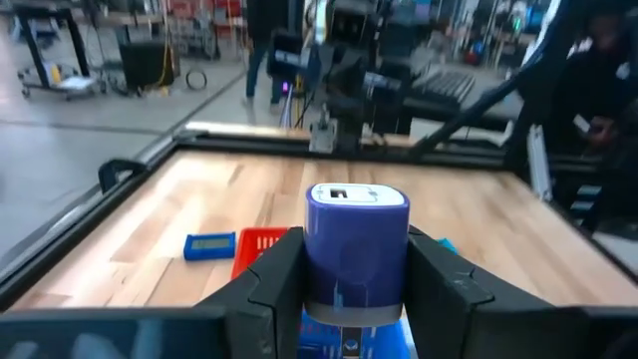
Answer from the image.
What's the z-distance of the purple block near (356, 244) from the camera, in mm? 83 millimetres.
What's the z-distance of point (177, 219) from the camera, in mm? 473 millimetres.
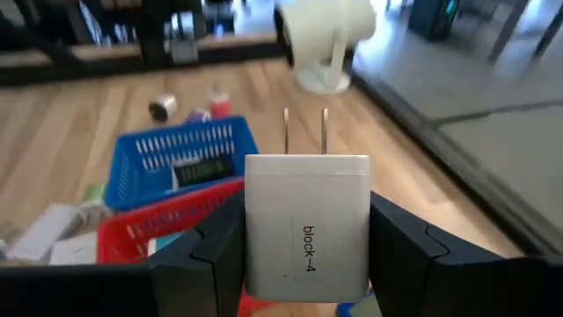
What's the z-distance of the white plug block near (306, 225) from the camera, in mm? 84 millimetres.
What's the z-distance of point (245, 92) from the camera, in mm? 526 millimetres.
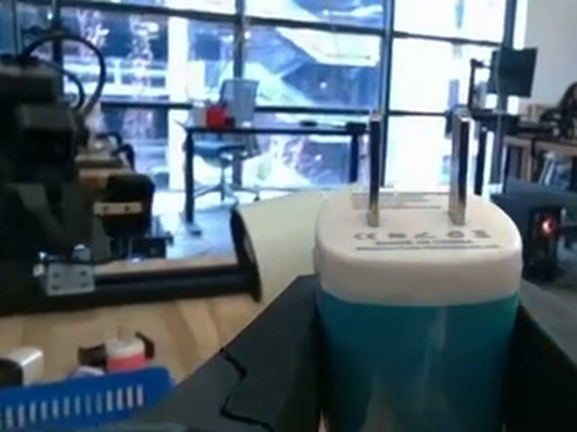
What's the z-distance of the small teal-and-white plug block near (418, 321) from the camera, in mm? 83 millimetres.
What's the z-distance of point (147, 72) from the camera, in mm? 4340 millimetres.
